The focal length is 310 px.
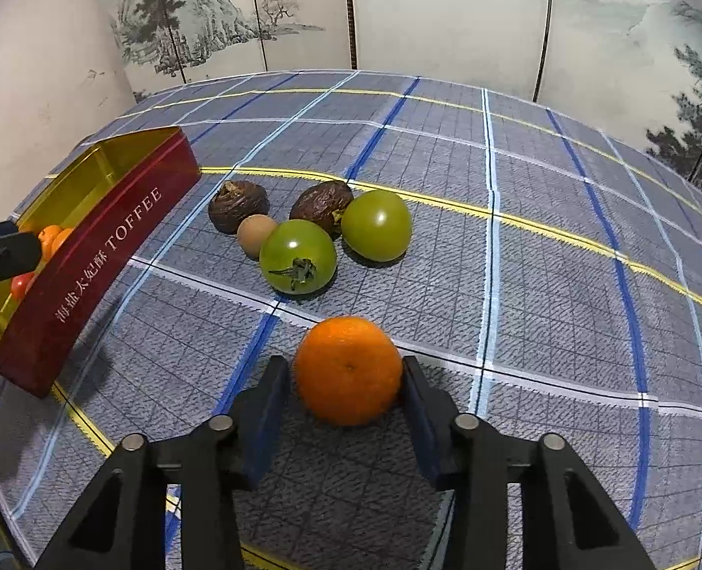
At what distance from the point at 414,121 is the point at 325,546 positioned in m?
0.34

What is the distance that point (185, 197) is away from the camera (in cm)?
21.7

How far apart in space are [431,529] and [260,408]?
8.1 cm

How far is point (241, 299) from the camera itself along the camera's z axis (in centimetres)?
15.3

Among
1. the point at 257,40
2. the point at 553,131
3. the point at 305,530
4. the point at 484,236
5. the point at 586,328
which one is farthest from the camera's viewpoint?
the point at 257,40

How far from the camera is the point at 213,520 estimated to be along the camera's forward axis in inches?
1.65

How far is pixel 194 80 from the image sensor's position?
3.444 ft

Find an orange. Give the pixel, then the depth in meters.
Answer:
[348,376], 0.095 meters

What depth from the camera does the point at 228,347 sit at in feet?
0.45

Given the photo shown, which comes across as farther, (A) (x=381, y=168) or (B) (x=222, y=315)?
(A) (x=381, y=168)

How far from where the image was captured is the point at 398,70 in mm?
662

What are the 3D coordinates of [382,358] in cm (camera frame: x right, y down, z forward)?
(1.0, 2.5, 10.0)

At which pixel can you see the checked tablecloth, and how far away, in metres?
[542,271], 0.155 metres

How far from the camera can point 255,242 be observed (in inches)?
6.20

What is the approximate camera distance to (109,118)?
113.3 cm

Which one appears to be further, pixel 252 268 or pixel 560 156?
pixel 560 156

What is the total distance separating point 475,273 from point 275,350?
11.1cm

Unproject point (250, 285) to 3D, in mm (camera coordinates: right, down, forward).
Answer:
(-54, 1, 158)
